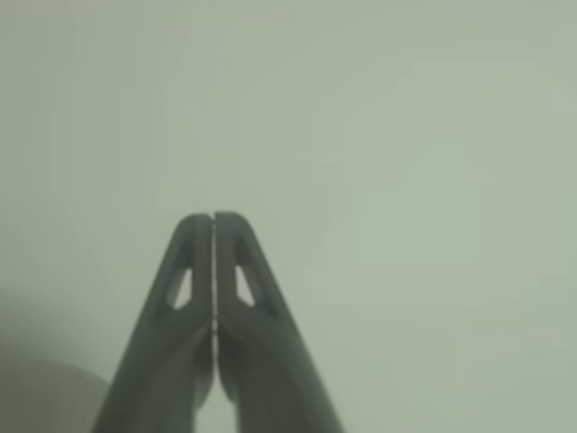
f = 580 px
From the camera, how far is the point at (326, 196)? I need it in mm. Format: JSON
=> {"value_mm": 754}
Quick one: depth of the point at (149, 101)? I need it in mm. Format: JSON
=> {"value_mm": 669}
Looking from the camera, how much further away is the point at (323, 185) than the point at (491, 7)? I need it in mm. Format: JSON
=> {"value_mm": 116}
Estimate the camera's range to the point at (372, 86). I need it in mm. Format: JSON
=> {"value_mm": 673}
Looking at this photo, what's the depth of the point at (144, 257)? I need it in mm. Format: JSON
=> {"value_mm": 799}
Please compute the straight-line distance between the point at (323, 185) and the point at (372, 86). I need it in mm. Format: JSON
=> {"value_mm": 141}
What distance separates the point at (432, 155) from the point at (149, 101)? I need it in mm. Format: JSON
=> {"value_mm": 347}
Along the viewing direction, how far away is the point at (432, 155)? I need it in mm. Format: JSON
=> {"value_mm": 728}
